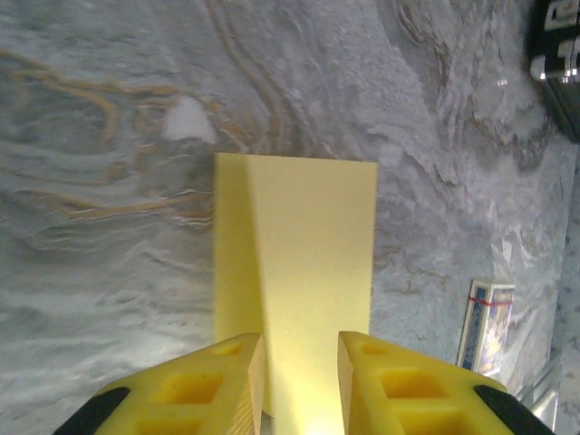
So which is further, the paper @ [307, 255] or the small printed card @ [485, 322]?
The small printed card is farther.
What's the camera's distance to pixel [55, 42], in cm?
Estimated at 10.9 cm.
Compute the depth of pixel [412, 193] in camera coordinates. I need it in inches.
9.7 in.
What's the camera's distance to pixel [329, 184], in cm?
Approximately 15.2 cm.
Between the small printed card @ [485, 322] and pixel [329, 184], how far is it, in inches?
Straight line: 9.8 in.
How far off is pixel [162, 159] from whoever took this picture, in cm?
Somewhere near 13.5 cm.
